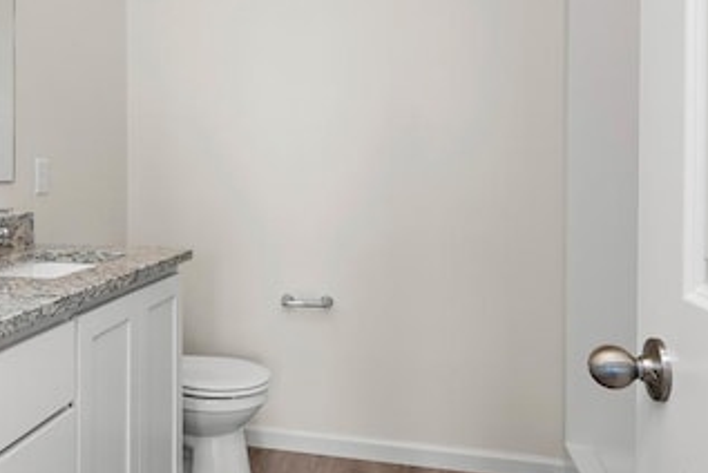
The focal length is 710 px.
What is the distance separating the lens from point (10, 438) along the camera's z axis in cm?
116

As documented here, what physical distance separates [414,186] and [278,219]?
53cm

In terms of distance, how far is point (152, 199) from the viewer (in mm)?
2842

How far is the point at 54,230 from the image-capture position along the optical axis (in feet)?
7.42

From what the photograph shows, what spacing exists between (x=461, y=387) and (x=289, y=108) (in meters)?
1.21

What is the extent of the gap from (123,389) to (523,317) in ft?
5.18

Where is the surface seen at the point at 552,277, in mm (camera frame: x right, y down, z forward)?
(672, 130, 2726)

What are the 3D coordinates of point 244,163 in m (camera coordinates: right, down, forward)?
(-0.44, -0.29, 2.79)

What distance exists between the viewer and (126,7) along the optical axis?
2.76m

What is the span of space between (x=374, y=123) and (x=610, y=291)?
38.1 inches

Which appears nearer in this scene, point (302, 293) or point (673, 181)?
point (673, 181)

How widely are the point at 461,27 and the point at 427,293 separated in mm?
981

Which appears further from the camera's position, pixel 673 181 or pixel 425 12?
pixel 425 12

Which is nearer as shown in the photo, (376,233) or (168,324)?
(168,324)

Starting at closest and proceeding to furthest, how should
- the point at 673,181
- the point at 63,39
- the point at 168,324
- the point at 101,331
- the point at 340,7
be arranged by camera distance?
the point at 673,181
the point at 101,331
the point at 168,324
the point at 63,39
the point at 340,7

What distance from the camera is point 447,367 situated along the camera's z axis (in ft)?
9.20

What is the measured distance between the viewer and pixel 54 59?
86.9 inches

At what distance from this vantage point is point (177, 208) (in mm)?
2838

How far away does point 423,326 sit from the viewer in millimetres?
2797

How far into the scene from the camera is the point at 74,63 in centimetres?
235

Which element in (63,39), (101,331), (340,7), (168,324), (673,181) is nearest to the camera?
(673,181)

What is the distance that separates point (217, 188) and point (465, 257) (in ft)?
3.18

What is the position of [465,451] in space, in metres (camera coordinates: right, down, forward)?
(0.37, 0.76, 2.81)
